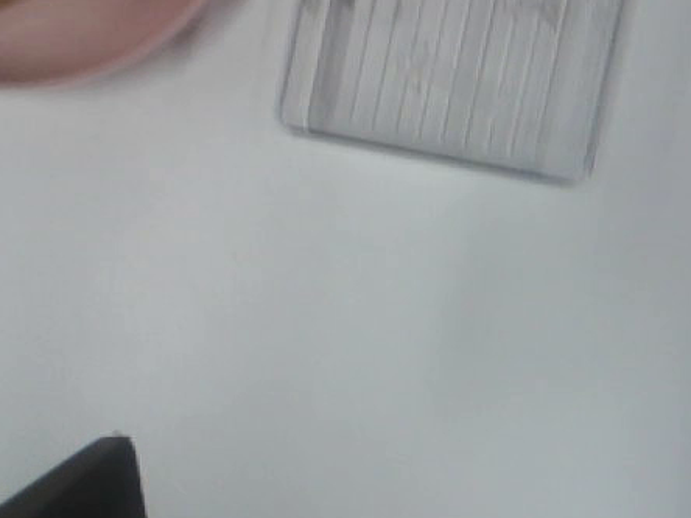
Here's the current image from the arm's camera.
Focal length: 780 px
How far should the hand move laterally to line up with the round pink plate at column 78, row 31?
left 14.6 cm
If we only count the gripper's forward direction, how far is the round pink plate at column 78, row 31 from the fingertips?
26.4 cm
